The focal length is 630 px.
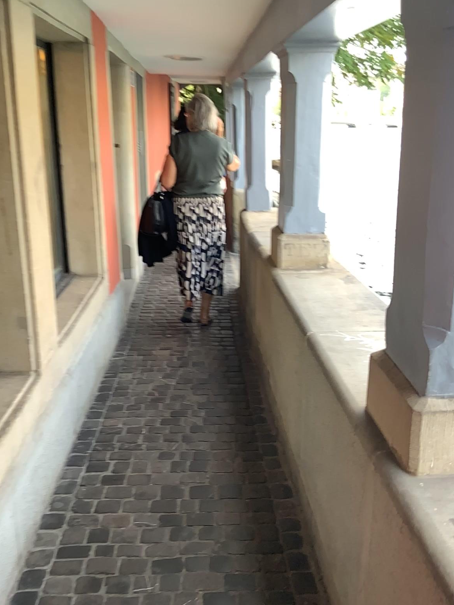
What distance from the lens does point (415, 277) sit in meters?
1.34

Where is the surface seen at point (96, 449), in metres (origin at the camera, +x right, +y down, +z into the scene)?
(-0.59, 0.67, 2.87)

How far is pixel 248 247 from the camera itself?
161 inches

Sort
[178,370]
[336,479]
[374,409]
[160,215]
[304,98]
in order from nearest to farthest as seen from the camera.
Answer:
1. [374,409]
2. [336,479]
3. [304,98]
4. [178,370]
5. [160,215]

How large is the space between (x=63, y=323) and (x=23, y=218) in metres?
0.98

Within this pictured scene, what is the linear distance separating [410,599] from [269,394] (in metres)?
1.81

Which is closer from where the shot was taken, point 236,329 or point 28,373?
point 28,373

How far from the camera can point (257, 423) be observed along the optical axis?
10.3 ft

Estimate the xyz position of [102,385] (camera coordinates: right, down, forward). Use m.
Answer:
(-0.71, 0.47, 3.60)

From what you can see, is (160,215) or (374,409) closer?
(374,409)

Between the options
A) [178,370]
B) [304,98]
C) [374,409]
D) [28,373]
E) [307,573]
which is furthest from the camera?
[178,370]

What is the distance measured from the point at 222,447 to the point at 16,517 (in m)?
1.04

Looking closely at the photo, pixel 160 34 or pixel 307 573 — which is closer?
pixel 307 573

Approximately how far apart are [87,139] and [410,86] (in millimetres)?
2885

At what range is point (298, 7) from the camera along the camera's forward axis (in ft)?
7.81

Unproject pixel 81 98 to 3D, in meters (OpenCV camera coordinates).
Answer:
(-0.87, -1.23, 3.76)

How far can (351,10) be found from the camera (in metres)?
1.98

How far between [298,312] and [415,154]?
4.38ft

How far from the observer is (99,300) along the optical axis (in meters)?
4.01

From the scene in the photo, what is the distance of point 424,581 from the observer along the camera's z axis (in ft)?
3.76

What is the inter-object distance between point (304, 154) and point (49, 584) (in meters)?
2.19

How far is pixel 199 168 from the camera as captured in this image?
4303 millimetres

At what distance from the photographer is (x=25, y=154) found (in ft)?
7.63
